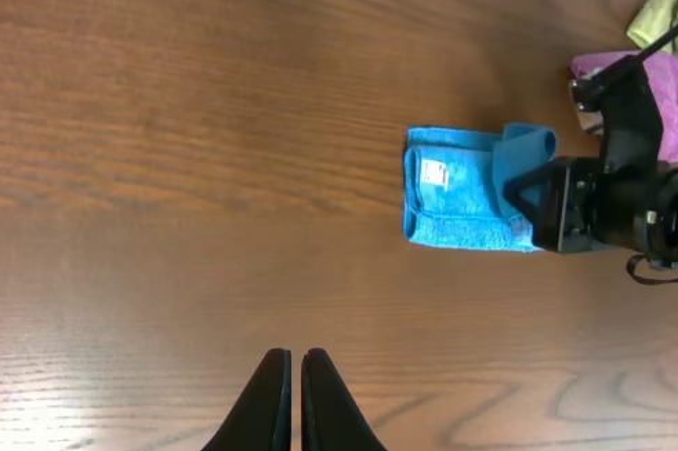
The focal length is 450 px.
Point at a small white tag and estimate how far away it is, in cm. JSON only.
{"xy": [435, 173], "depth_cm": 43.7}
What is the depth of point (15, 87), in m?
0.344
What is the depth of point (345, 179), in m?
0.427
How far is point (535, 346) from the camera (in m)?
0.484
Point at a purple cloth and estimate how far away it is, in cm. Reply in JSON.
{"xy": [671, 75], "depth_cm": 53.5}
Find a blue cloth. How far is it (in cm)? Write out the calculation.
Position in the image: (460, 162)
Edges: (476, 248), (481, 132)
Size in pixels = √((481 − 476)² + (248 − 132)²) = 116 px
Physical size ≈ 12.3 cm
Distance from the camera = focal length × physical size ÷ size in pixels = 450 × 12.3 ÷ 116 = 47.7 cm
